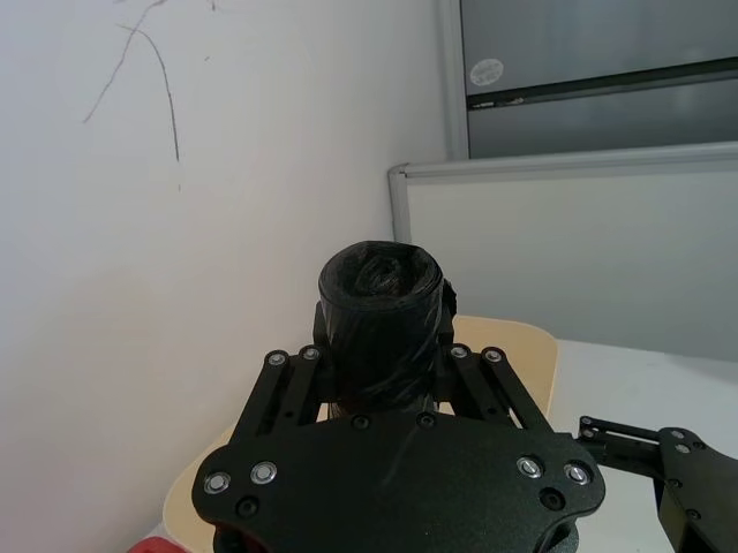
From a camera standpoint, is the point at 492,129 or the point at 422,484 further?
the point at 492,129

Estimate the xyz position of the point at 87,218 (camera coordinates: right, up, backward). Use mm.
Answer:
(-202, 43, -324)

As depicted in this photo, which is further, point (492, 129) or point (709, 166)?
point (492, 129)

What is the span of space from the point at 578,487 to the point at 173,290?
0.373m

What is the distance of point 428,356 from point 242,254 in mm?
344

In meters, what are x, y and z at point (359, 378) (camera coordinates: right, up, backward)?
(-0.003, -0.034, -0.153)

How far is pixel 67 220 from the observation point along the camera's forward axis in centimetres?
31.2

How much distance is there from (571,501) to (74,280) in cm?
34.7

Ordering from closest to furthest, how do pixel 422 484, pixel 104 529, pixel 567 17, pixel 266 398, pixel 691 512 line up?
pixel 422 484, pixel 266 398, pixel 691 512, pixel 104 529, pixel 567 17

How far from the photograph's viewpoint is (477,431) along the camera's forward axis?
0.361 ft

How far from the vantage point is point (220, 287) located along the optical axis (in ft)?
1.451

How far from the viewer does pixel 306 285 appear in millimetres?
559

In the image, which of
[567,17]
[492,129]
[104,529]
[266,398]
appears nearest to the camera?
[266,398]

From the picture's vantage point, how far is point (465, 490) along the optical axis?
94 mm

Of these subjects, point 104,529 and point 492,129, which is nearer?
point 104,529

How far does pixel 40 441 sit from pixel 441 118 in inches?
30.79

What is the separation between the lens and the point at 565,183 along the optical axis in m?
0.610

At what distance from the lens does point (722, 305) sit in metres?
0.587

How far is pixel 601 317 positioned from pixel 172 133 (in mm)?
603

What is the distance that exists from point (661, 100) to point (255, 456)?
2.835 ft

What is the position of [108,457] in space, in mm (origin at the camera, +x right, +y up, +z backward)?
(-216, -150, -375)

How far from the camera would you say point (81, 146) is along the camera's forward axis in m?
0.313

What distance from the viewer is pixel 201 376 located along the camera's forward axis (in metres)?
0.443
